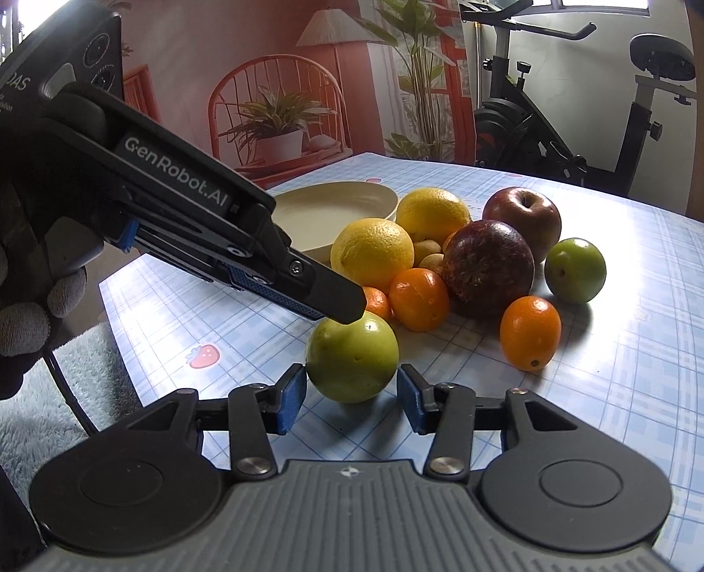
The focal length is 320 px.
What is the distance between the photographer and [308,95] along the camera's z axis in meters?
0.834

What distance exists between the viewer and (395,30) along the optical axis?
2.622 feet

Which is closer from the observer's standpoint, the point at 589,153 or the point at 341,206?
the point at 341,206

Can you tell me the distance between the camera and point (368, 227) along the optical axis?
0.218 m

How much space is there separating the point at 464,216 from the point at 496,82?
1.093 meters

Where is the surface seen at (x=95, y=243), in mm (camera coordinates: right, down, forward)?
(-98, -18, 99)

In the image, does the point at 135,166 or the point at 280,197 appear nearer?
the point at 135,166

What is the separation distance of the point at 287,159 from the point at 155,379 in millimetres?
840

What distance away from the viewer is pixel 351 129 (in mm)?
933

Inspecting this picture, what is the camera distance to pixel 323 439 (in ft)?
0.496

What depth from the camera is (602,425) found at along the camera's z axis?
11.7cm

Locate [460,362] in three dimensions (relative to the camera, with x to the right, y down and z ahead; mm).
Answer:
(63, 41, 176)

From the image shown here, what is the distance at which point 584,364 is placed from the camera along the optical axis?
5.93 inches

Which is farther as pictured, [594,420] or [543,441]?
[594,420]

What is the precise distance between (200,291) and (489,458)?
11.03 inches

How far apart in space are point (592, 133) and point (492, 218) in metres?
1.199

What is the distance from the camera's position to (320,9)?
698mm
